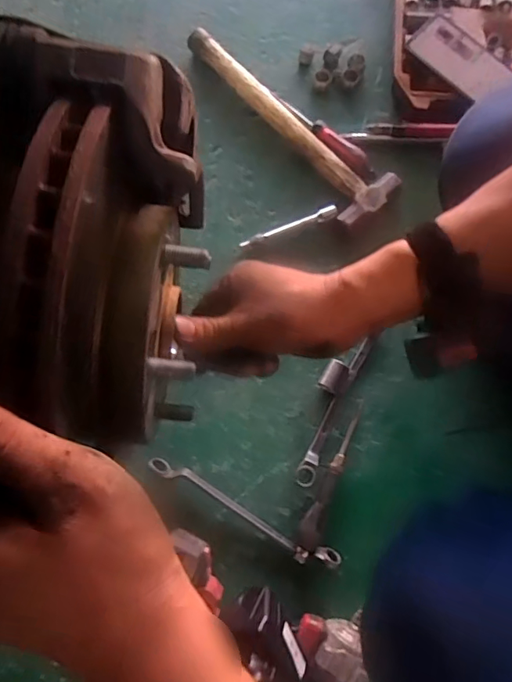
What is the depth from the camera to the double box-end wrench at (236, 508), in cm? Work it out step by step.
Opposite edges: (147, 462), (337, 567)
True size across the view ≈ 27.0 cm
Apparent size = sqrt((337 - 147)^2 + (567 - 462)^2) = 217 px
Focal length ≈ 490 px
Depth = focal length * true size / apparent size = 490 * 27.0 / 217 = 61.0 cm
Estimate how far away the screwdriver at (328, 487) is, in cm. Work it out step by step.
Opposite edges: (355, 414), (311, 554)
True size across the view ≈ 18.6 cm
Apparent size = sqrt((355 - 311)^2 + (554 - 414)^2) = 147 px
Depth = focal length * true size / apparent size = 490 * 18.6 / 147 = 62.0 cm
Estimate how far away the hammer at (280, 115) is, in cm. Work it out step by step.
Opposite edges: (187, 45), (388, 197)
True size across the view ≈ 36.8 cm
Apparent size = sqrt((388 - 187)^2 + (197 - 45)^2) = 252 px
Depth = focal length * true size / apparent size = 490 * 36.8 / 252 = 71.6 cm
